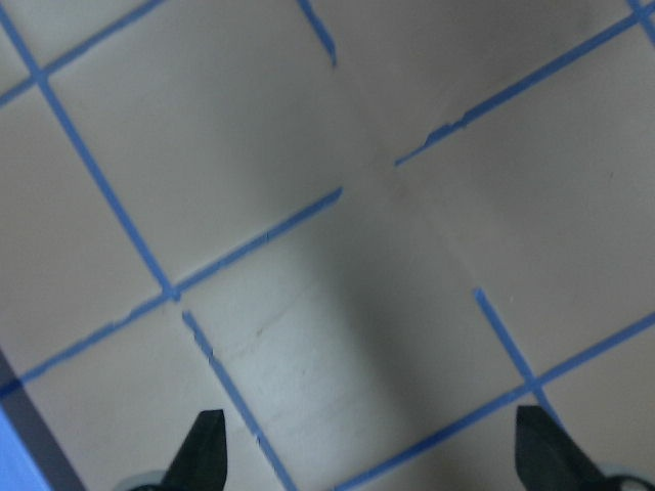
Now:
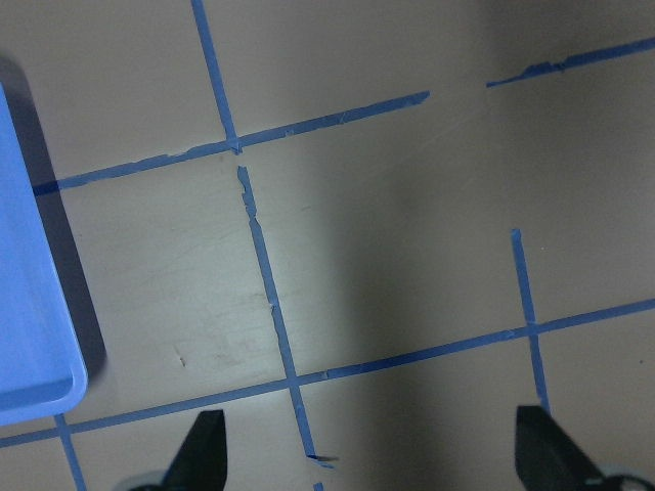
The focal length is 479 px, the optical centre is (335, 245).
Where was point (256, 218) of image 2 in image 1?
[214, 355]
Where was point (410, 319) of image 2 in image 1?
[399, 412]
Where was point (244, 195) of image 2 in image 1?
[195, 338]
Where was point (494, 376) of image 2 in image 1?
[507, 446]
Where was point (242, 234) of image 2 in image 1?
[205, 377]
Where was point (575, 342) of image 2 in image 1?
[579, 384]
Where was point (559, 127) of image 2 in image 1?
[481, 178]
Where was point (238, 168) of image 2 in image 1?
[182, 313]
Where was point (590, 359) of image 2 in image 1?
[601, 398]
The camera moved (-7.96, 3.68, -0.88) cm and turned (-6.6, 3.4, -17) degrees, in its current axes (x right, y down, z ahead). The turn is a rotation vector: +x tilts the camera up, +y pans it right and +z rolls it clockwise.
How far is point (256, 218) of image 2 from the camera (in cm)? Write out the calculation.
In image 1: (214, 355)
Lens distortion: small
Without the rotation = (214, 355) rotated by (6.6, -3.4, 17) degrees = (167, 256)
Shift in x = 167 - 256 = -89 px
Pixels from centre = 167 - 335 = -168 px
Depth = (focal length × move right - pixels from centre × move ahead) / shift = (479 × (-7.96) - (-168) × (-0.88)) / (-89) = (-3812.84 - 147.84) / (-89) = -3960.68 / (-89) = 44.5 cm
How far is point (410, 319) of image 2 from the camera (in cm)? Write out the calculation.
In image 1: (399, 412)
Lens distortion: small
Without the rotation = (399, 412) rotated by (6.6, -3.4, 17) degrees = (327, 359)
Shift in x = 327 - 410 = -83 px
Pixels from centre = 327 - 335 = -8 px
Depth = (focal length × move right - pixels from centre × move ahead) / shift = (479 × (-7.96) - (-8) × (-0.88)) / (-83) = (-3812.84 - 7.04) / (-83) = -3819.88 / (-83) = 46.0 cm
